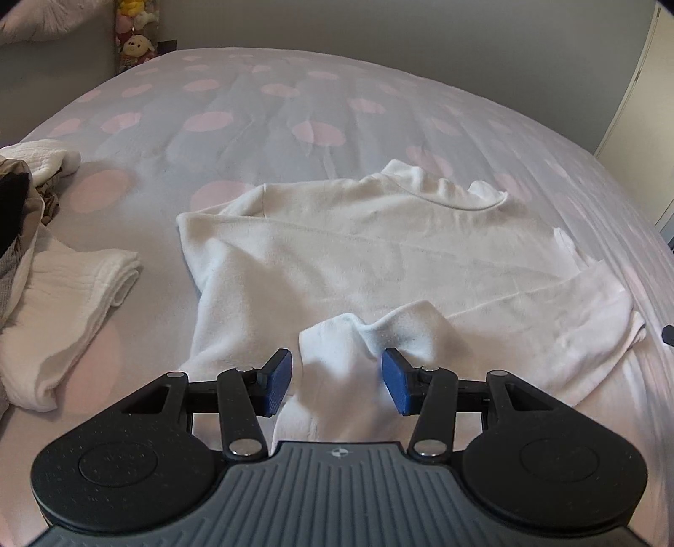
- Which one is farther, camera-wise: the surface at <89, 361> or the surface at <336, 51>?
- The surface at <336, 51>.
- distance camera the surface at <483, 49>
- I'd say 127.3 centimetres.
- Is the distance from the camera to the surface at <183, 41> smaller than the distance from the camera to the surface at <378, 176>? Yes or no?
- no
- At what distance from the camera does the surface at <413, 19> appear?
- I'd estimate 119.5 centimetres.
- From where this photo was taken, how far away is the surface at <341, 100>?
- Close to 47.2 centimetres.
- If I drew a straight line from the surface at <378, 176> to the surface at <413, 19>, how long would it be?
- Around 158.9 centimetres, point to point.
